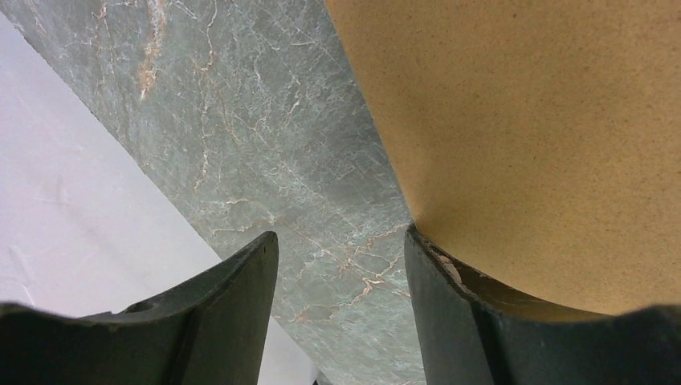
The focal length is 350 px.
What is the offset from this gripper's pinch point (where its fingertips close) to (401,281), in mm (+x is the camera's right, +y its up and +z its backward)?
(30, -26, -25)

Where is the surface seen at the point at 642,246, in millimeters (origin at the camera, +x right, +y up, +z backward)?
(78, -14, -90)

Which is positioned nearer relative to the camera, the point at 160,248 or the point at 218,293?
the point at 218,293

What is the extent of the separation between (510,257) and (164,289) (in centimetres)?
34.0

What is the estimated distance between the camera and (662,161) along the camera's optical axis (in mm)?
77

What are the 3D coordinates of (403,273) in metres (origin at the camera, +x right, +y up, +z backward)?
(0.028, -0.039, -0.169)

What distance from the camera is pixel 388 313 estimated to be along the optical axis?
0.20 m

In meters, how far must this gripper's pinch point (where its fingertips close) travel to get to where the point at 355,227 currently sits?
0.02

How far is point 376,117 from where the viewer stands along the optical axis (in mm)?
117

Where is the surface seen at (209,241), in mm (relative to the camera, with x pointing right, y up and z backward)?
(-115, -41, -291)

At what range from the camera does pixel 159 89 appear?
183 mm

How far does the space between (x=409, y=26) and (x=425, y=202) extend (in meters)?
0.06

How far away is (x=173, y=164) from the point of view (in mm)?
233

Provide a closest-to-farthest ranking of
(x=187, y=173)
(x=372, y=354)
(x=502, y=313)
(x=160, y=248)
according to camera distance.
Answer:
(x=502, y=313), (x=187, y=173), (x=372, y=354), (x=160, y=248)

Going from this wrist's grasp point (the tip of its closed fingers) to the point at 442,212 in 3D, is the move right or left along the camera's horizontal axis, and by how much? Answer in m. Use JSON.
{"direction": "right", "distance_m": 0.036}

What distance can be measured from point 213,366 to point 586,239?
0.10 m

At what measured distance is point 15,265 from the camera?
0.28 metres

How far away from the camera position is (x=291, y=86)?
0.430ft

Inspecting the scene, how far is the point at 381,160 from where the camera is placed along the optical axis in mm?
131

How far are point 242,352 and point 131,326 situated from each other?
0.06 meters

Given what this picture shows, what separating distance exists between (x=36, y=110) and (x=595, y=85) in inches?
15.42

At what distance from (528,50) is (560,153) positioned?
2.8 centimetres

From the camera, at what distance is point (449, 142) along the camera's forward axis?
105mm

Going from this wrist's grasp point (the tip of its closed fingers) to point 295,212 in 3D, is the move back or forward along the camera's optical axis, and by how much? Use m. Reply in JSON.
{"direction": "forward", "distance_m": 0.037}

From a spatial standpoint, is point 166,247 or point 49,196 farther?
point 166,247

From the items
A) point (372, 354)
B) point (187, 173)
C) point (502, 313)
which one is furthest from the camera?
point (372, 354)

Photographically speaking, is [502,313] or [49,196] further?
[49,196]
